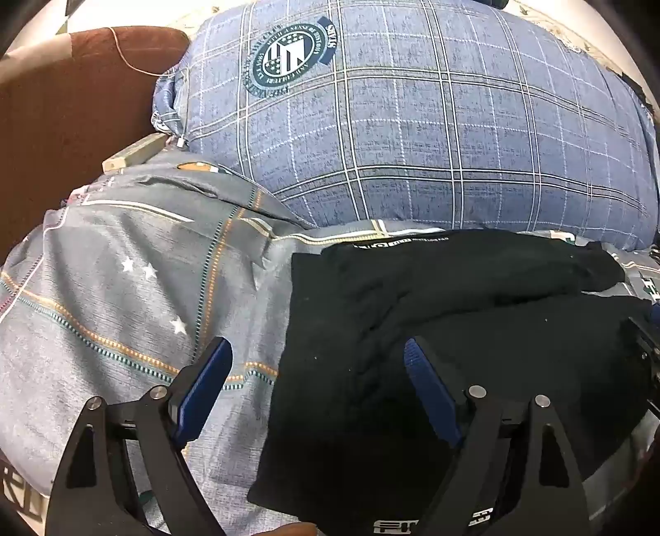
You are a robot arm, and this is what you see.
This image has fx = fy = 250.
Question: How far is the spot at (x=388, y=79) from where the picture was taken?
Answer: 23.2 centimeters.

Question: What's the range from the camera to the spot at (x=140, y=146)?
Answer: It's roughly 26.5 centimeters from the lens.

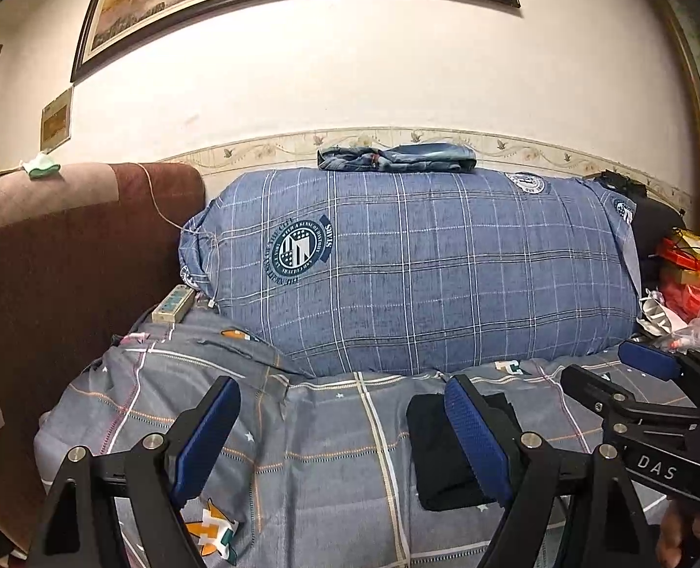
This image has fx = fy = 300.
Question: How far is the spot at (x=107, y=397) from where the picture was taken?
Answer: 31.8 centimeters.

Question: What's the range from the camera to the spot at (x=404, y=144)?
Answer: It's roughly 84.5 centimeters from the lens.

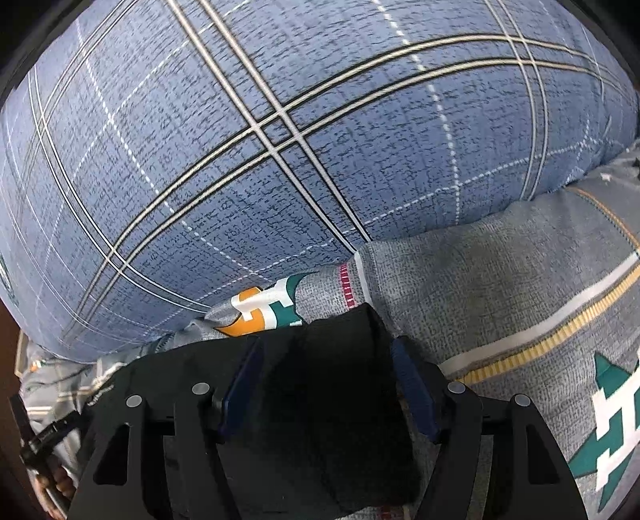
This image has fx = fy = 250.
Question: How far is the spot at (x=371, y=160) from where the picture was taken?
Answer: 12.1 centimeters.

Question: What's the range from the camera to the spot at (x=326, y=135)?
Answer: It's roughly 11.1 centimeters from the lens.

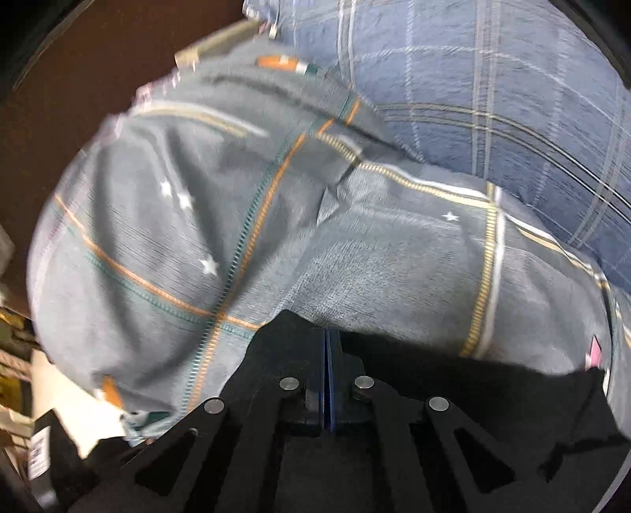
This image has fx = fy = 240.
Question: How far is the spot at (x=420, y=247) from where the picture was taken?
Answer: 19.1 centimeters.

Question: What's the range from the camera to the spot at (x=164, y=296)?
Answer: It's roughly 16.7 centimeters from the lens.

